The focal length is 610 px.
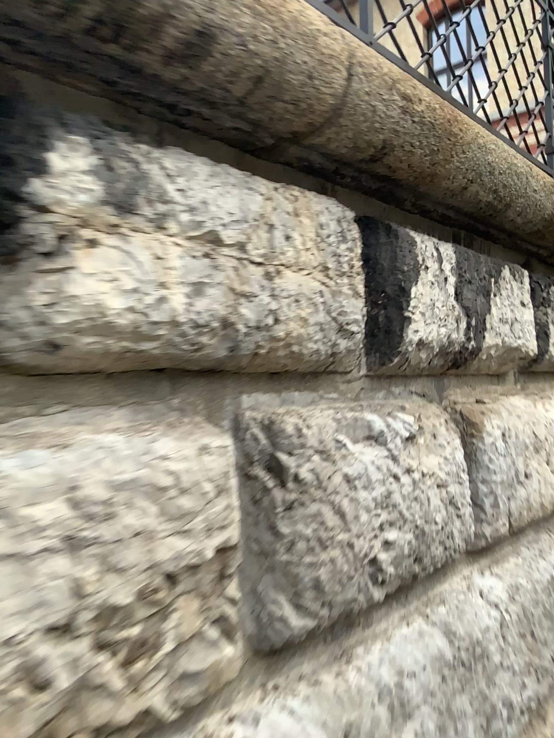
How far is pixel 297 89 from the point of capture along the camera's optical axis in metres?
0.93

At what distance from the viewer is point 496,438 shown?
1.60 m

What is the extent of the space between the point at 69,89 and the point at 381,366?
799 millimetres

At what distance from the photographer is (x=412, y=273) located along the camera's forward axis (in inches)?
52.6

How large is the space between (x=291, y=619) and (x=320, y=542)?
0.42 ft

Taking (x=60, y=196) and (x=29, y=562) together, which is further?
(x=60, y=196)

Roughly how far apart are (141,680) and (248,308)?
517mm

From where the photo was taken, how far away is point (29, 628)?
61 centimetres

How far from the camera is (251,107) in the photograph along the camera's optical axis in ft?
3.04

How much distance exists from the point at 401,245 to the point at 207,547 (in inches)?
30.8

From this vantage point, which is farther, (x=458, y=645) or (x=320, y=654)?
(x=458, y=645)

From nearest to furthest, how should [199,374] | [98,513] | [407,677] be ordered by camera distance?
[98,513]
[199,374]
[407,677]

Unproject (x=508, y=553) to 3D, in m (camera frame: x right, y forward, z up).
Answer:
(0.61, 1.61, -0.51)

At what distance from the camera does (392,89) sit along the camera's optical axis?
3.53ft

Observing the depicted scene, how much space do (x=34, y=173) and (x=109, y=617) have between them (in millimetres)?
522

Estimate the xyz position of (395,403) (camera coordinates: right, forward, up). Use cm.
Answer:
(26, 133, -9)

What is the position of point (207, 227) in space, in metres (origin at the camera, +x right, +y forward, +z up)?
(-0.10, 0.89, 0.19)

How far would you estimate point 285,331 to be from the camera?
3.32ft

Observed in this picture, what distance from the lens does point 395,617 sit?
1223mm

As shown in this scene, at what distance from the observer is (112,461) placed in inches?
28.3

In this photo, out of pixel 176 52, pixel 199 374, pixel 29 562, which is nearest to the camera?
pixel 29 562

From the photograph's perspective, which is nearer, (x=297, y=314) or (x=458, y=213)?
(x=297, y=314)

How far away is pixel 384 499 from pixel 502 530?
61cm
